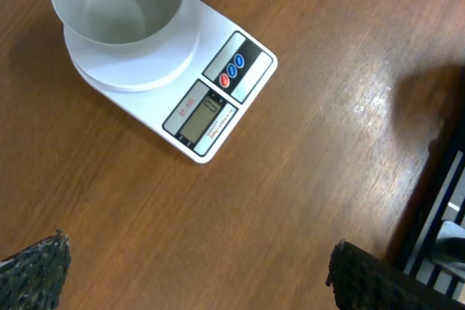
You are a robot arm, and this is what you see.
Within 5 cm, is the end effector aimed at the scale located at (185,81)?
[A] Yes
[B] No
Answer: [A] Yes
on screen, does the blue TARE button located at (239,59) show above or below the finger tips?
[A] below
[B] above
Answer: [B] above
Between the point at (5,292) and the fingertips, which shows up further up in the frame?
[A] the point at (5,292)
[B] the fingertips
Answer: [B] the fingertips
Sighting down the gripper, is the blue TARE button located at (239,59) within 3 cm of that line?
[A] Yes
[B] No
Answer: [B] No
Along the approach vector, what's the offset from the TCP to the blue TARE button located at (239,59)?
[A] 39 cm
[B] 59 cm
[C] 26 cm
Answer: [C] 26 cm
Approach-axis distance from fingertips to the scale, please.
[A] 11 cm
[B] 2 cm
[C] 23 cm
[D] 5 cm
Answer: [C] 23 cm
